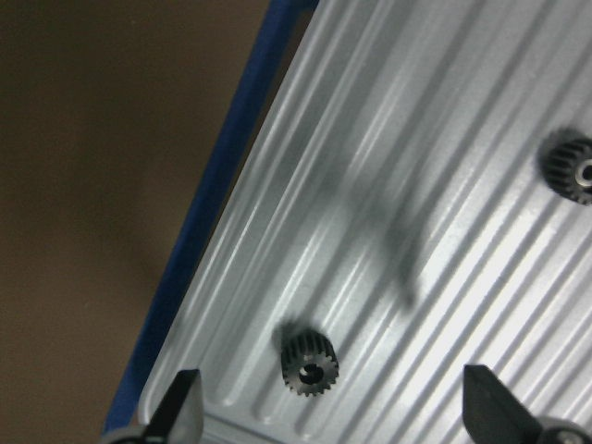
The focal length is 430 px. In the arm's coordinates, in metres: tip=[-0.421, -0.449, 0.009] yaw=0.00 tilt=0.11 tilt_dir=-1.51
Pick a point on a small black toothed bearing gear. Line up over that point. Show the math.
Small black toothed bearing gear: at (568, 162)
Going straight down, the gripper lands at: (329, 374)
Gap right in the image ≈ 0.080 m
Gap up in the image ≈ 0.077 m
Image right, in the arm's axes = (cos(yaw), sin(yaw)) = (cos(0.00), sin(0.00)) = (1.000, 0.000)
Image up, in the arm's axes = (-sin(yaw), cos(yaw)) = (0.000, 1.000)
Move = gap right × image right + gap up × image up = 0.080 × (1.000, 0.000) + 0.077 × (0.000, 1.000) = (0.080, 0.077) m
Target = tip + move = (-0.421, -0.449) + (0.080, 0.077) = (-0.341, -0.372) m
Length of the move = √(0.080² + 0.077²) = 0.111 m
Lined up to begin with (within 0.02 m)? 0.111 ≥ 0.02, so no
